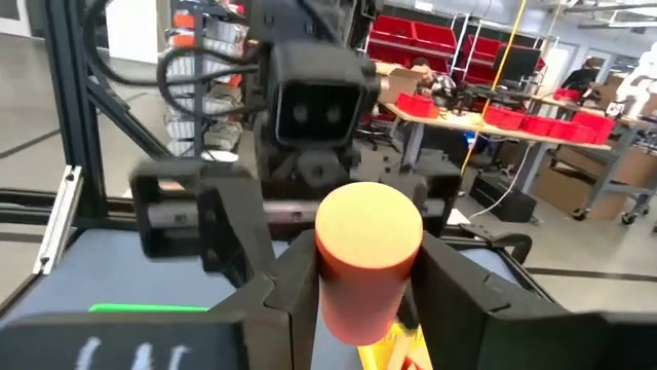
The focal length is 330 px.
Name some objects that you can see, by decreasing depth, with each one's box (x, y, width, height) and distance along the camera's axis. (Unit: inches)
1. red storage rack: [413, 22, 44, 35]; 158.8 in
2. red plastic bin: [370, 15, 46, 30]; 155.6 in
3. black computer monitor: [494, 45, 47, 37]; 144.4 in
4. red plastic bin: [553, 88, 27, 13]; 136.0 in
5. cardboard box: [533, 165, 94, 55]; 124.8 in
6. wooden workbench: [532, 96, 121, 30]; 123.5 in
7. black box: [469, 174, 67, 49]; 121.4 in
8. cardboard box: [556, 146, 101, 41]; 115.3 in
9. cardboard box: [596, 75, 61, 41]; 113.7 in
10. red plastic bin: [572, 111, 43, 34]; 100.9 in
11. cardboard box: [376, 63, 47, 40]; 100.7 in
12. red plastic bin: [570, 123, 26, 20]; 99.9 in
13. red plastic bin: [484, 107, 42, 23]; 98.5 in
14. red plastic bin: [523, 115, 40, 21]; 98.2 in
15. wooden workbench: [384, 104, 227, 46]; 97.2 in
16. red plastic bin: [395, 94, 38, 23]; 94.8 in

